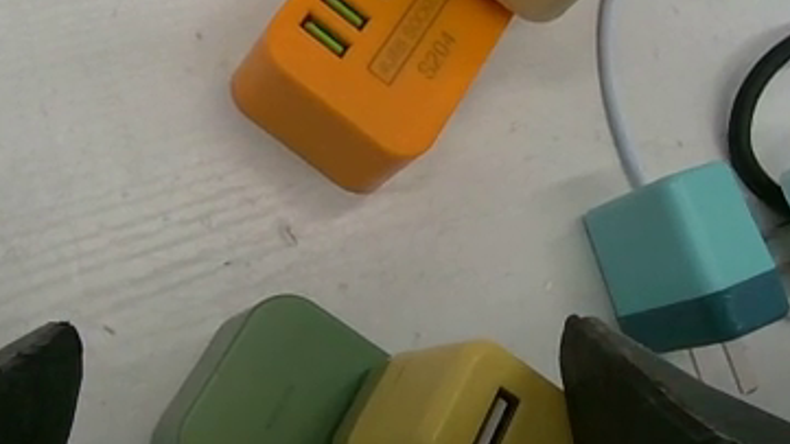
Question: which way from the jaws is the green plastic power strip in the image, right or left?
Answer: Left.

Question: The yellow USB plug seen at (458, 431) is fixed in place; which horizontal direction should the green plastic power strip be shifted to reach it?
Answer: Right.

